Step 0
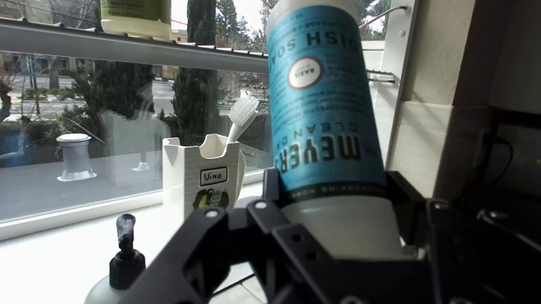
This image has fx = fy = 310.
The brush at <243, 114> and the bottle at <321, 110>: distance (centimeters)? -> Around 42.2 cm, point to point.
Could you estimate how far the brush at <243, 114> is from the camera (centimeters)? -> Maybe 55.9 cm.
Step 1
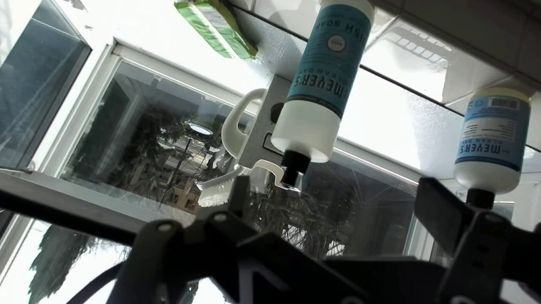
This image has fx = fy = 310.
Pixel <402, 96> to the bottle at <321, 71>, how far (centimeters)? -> About 22.1 cm.
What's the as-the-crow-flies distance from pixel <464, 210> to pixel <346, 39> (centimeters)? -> Around 23.9 cm.
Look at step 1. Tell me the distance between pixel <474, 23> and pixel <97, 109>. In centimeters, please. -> About 70.2 cm.
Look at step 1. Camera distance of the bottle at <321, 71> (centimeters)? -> Depth: 31.2 cm.
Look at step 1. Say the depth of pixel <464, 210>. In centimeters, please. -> Close to 12.6 cm.
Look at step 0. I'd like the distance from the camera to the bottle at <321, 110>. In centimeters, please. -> Estimated at 14.7 cm.
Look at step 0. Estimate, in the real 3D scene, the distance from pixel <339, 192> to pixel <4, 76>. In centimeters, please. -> Approximately 68.0 cm.
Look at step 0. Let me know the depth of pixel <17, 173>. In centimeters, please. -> 58.1 cm or so.
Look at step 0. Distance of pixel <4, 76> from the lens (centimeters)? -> Looks like 55.7 cm.
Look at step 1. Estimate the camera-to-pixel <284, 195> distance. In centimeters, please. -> Maybe 83.8 cm.
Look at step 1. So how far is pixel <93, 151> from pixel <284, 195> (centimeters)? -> ~47.0 cm
